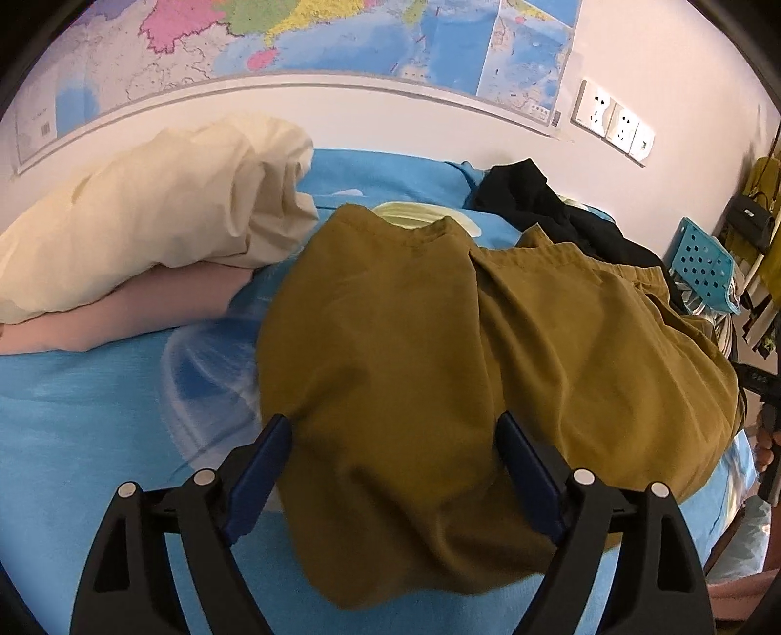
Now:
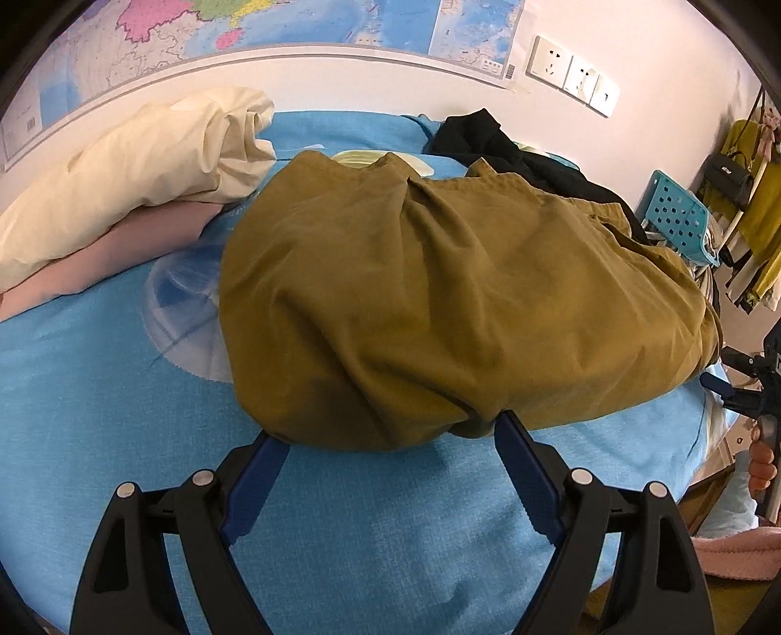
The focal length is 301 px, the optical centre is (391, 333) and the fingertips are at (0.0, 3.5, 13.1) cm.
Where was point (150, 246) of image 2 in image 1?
[166, 313]
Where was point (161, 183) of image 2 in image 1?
[178, 244]
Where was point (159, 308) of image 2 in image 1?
[179, 399]
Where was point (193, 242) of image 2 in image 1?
[218, 314]
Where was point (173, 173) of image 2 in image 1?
[193, 232]
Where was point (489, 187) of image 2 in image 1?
[547, 262]
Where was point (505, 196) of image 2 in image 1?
[564, 273]
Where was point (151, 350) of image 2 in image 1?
[173, 455]
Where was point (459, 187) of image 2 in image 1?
[519, 262]
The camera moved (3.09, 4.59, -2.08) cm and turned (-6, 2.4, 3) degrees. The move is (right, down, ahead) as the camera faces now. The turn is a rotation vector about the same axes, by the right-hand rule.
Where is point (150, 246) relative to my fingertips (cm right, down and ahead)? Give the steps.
Same point in image 1: (166, 313)
Lens distortion: too large to triangulate
Depth by eye ≈ 16.5 cm
Right of the camera ≈ -18.2 cm
Down from the camera ≈ -6.6 cm
Offset = (right, down, depth) − fingertips = (-18.2, -6.6, 16.5) − (0.0, 3.5, 13.1) = (-18.2, -10.1, 3.4) cm
Is that point where the fingertips would close? no
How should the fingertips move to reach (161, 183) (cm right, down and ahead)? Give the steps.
Same point in image 1: (178, 244)
Lens distortion: too large to triangulate
Depth by eye ≈ 13.9 cm
Right of the camera ≈ -15.6 cm
Down from the camera ≈ -10.1 cm
Offset = (right, down, depth) − fingertips = (-15.6, -10.1, 13.9) − (0.0, 3.5, 13.1) = (-15.6, -13.6, 0.8) cm
Is that point where the fingertips would close? no
